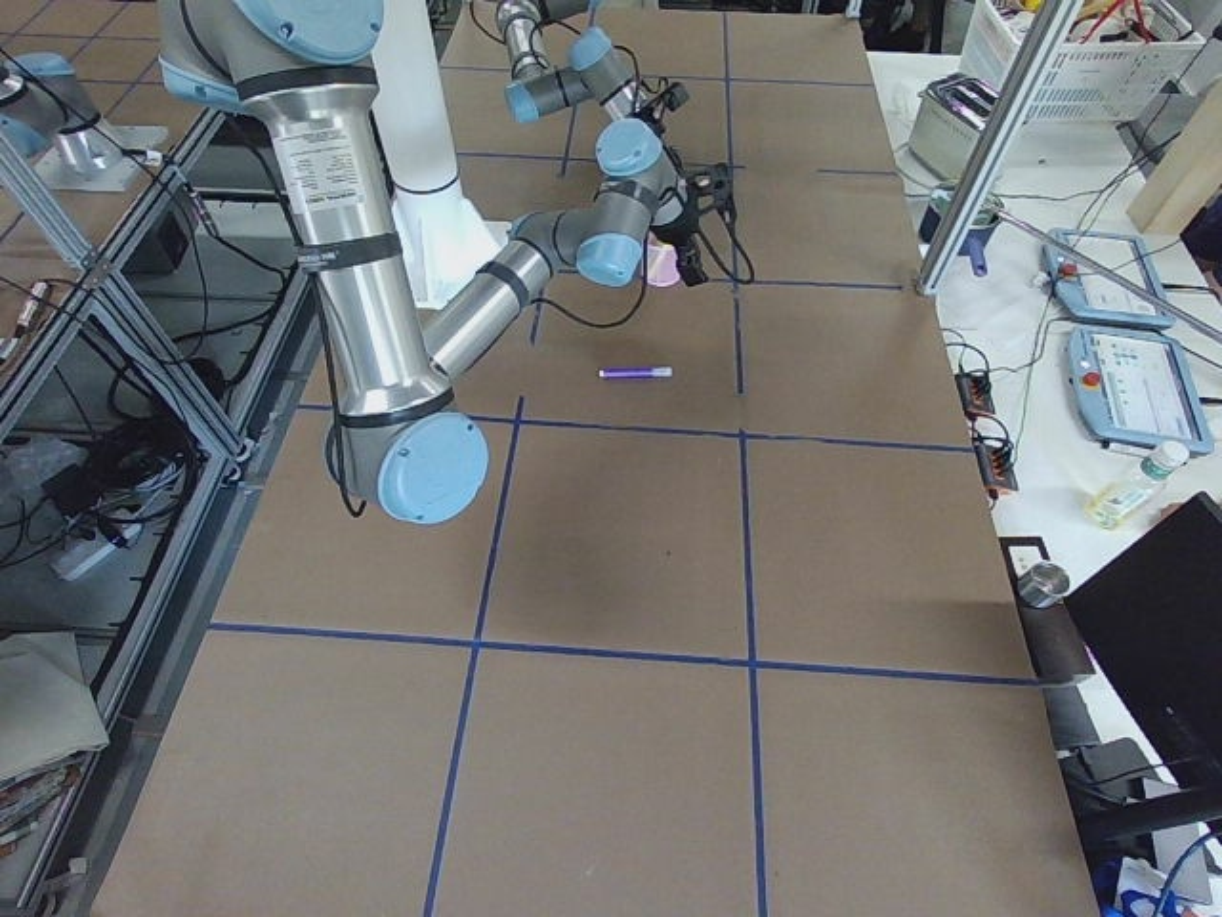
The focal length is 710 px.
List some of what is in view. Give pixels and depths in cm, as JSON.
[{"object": "purple highlighter pen", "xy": [648, 373], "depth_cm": 131.8}, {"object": "thin metal rod", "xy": [1190, 321], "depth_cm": 149.3}, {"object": "blue saucepan with lid", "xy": [990, 213], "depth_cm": 163.0}, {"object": "black monitor", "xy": [1152, 610], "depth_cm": 84.9}, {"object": "silver toaster", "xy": [951, 113], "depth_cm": 174.6}, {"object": "white plastic crate", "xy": [1112, 60], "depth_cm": 184.3}]
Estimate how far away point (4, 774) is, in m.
1.466
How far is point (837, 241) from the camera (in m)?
1.543
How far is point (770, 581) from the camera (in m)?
1.083
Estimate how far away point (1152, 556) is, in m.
0.844
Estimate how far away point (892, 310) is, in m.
1.421
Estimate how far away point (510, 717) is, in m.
0.969
